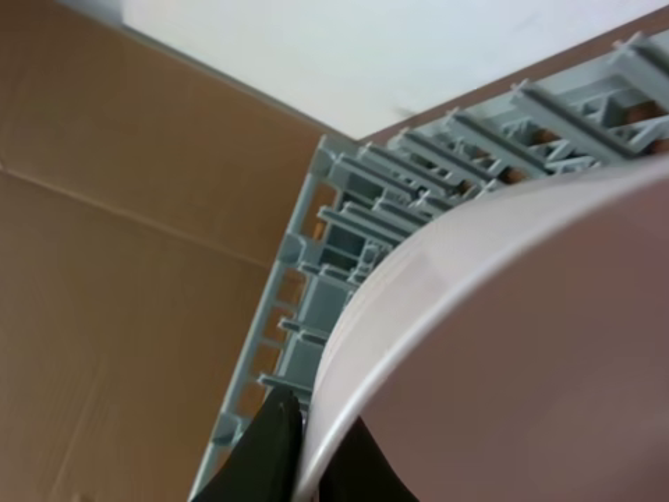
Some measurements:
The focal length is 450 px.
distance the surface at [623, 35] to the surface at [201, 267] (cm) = 49.7
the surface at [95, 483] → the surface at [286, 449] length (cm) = 63.7
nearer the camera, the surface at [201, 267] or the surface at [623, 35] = surface at [623, 35]
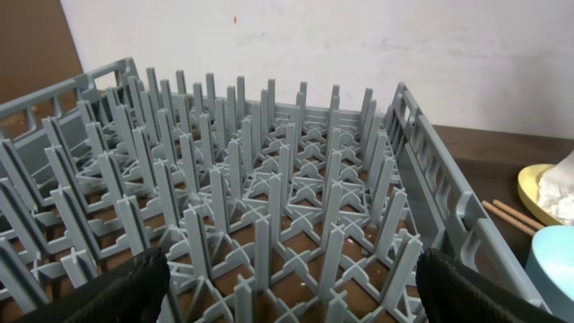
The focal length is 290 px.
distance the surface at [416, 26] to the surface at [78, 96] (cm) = 55.1
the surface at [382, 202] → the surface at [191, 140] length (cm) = 21.4
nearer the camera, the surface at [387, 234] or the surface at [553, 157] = surface at [387, 234]
